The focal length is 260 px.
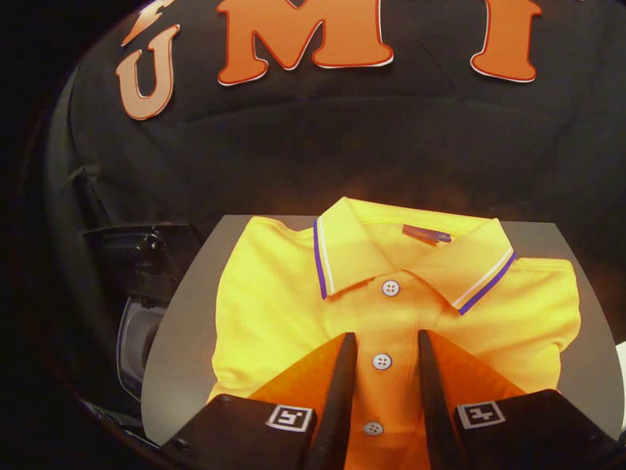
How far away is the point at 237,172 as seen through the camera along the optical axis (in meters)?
0.660

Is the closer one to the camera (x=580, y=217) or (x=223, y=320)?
(x=223, y=320)

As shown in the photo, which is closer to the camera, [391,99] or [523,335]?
[523,335]

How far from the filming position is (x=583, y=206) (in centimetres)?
44.2

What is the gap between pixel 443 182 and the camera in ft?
1.794

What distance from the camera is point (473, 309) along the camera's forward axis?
12.4 cm

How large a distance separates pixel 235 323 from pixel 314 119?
488mm

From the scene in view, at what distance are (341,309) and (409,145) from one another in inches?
19.07

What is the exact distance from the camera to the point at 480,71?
1.072 ft

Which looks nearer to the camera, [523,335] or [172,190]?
[523,335]

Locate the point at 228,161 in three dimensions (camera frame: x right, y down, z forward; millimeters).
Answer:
(-232, -216, 635)

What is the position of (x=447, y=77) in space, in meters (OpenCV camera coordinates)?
(0.229, -0.358, 0.362)

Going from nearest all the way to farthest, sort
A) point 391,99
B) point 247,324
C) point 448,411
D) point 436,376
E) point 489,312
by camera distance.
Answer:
1. point 448,411
2. point 436,376
3. point 489,312
4. point 247,324
5. point 391,99

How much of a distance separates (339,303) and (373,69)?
18.97 inches

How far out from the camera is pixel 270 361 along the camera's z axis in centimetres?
13.7

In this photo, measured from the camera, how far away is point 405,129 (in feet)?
1.559

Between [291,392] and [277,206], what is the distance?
66.2 centimetres

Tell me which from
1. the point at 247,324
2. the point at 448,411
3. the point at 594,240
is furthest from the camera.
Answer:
the point at 594,240

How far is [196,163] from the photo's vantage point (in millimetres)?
663

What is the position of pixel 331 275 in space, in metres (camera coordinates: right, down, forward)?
(0.011, 0.029, 0.161)

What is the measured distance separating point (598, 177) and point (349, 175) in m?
0.713

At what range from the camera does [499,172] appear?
48.0 centimetres

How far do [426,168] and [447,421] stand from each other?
580 millimetres
